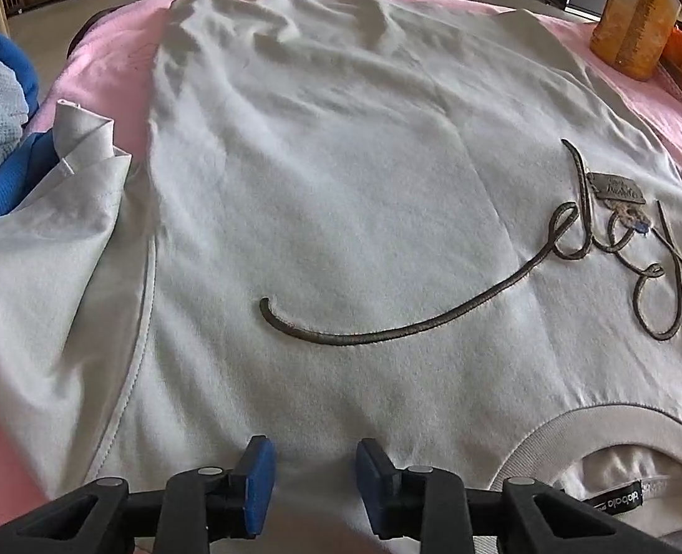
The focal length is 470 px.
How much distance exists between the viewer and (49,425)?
0.131m

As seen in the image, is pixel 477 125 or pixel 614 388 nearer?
pixel 614 388

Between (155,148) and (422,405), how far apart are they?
0.618ft

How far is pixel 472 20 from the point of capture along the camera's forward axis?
437mm

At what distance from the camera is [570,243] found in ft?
0.751

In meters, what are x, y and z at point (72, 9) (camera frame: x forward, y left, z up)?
(1.457, 1.086, 1.176)

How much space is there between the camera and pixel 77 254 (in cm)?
17.5

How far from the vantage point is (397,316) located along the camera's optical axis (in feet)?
0.617

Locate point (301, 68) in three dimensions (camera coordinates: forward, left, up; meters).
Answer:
(0.315, 0.027, 0.155)

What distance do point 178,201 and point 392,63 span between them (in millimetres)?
211

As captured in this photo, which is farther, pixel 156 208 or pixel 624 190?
pixel 624 190

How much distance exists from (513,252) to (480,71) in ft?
0.681

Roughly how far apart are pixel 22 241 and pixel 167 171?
8.3 cm

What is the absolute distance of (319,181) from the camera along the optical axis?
234 mm

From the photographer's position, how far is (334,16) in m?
0.392

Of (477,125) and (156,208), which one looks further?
(477,125)

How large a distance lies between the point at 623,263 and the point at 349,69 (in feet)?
0.742

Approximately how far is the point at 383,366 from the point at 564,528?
0.105m

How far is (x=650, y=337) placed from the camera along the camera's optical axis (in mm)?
197

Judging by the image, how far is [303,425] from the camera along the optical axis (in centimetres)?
15.6

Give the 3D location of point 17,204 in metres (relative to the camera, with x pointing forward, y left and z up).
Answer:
(0.193, 0.164, 0.043)

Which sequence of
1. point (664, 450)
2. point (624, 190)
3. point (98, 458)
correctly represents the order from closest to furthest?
point (98, 458) → point (664, 450) → point (624, 190)

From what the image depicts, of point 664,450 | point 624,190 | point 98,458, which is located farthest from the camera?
point 624,190
